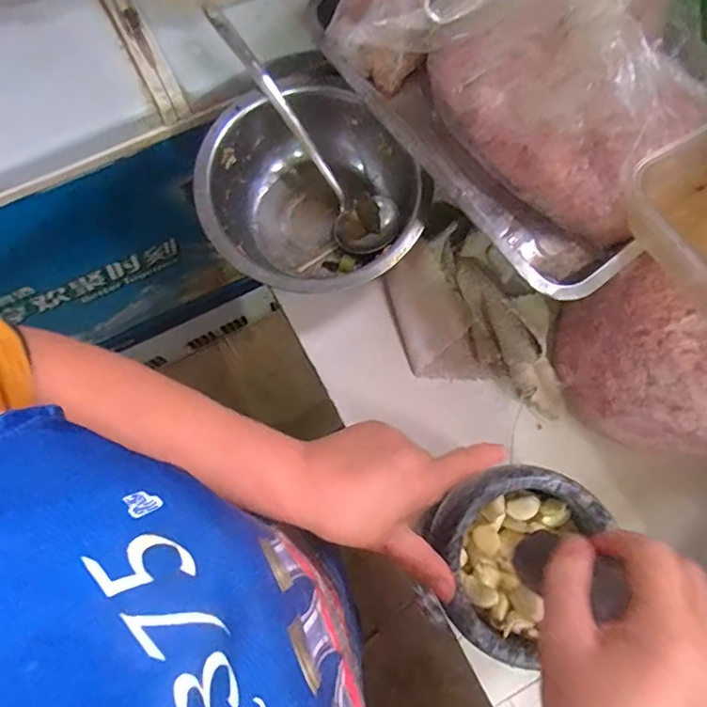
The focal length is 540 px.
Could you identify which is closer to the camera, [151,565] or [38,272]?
[151,565]

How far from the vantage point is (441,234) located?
571 millimetres

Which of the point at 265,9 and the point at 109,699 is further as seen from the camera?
the point at 265,9

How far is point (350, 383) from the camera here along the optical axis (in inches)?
22.14

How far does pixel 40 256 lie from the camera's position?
695mm

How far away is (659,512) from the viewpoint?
54.9 centimetres

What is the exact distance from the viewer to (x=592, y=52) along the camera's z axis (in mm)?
414

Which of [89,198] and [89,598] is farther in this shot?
[89,198]

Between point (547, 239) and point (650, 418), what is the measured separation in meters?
0.188

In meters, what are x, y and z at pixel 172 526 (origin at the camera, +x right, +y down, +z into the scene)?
(-0.069, 0.067, 0.208)

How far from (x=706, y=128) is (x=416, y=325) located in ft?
0.957

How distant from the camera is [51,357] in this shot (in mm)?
330

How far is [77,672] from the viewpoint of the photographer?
0.515 ft

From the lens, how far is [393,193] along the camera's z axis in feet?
1.877

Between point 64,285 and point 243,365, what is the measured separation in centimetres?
70.1

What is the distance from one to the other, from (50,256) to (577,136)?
63.5cm

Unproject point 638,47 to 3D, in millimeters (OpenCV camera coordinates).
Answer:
(213, -229, 405)

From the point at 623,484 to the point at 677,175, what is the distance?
0.311 metres

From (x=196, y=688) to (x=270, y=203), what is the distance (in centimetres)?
51.0

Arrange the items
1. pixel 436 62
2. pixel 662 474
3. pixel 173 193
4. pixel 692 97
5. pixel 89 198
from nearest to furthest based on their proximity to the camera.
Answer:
pixel 692 97 → pixel 436 62 → pixel 662 474 → pixel 89 198 → pixel 173 193

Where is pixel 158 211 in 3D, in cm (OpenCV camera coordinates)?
(-25.9, -18.9, 72.1)

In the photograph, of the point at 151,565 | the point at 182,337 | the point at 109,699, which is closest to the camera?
the point at 109,699

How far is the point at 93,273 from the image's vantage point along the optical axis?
2.619 feet
